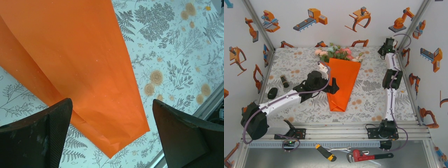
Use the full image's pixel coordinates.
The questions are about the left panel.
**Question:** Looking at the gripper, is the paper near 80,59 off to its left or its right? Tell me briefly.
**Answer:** To line up with the paper near 80,59, the gripper must shift left.

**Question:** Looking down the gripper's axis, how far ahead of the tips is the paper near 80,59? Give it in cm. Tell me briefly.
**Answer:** The gripper's remaining advance to be level with the paper near 80,59 is 11.2cm.

